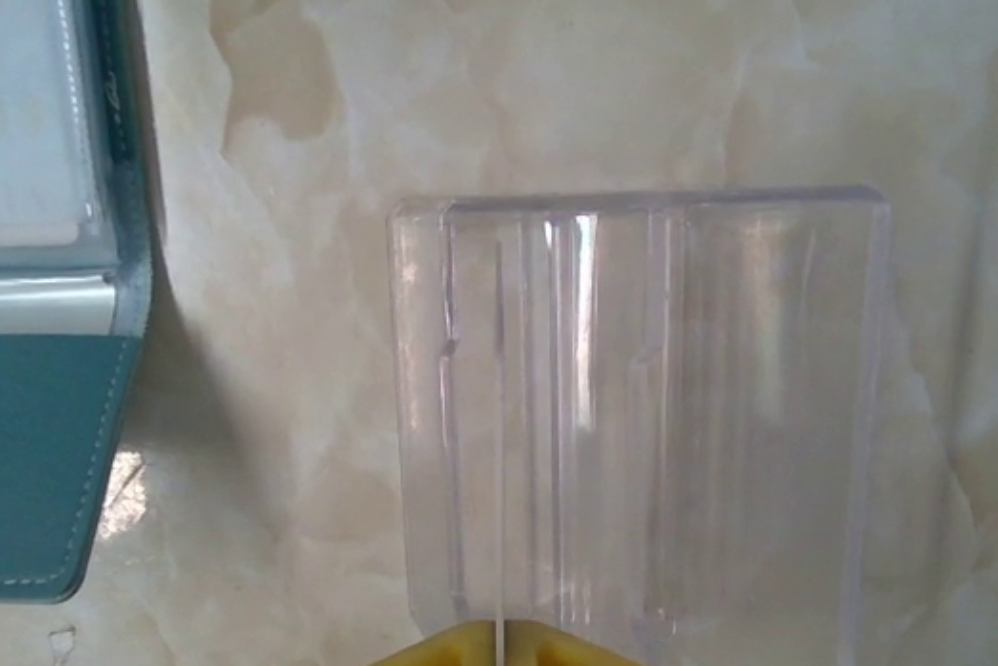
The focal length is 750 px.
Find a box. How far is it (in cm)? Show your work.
Position in the image: (651, 409)
Edge pixels: (403, 487), (869, 487)
Span in the image = 869 - 403 = 466 px
Actual span ≈ 11.3 cm
Depth = focal length × actual span / span in the image = 750 × 11.3 / 466 = 18.2 cm
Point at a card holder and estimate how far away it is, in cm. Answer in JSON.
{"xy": [2, 466], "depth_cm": 15.1}
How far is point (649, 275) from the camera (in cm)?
17.2
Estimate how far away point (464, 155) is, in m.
0.168
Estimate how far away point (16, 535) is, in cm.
14.4
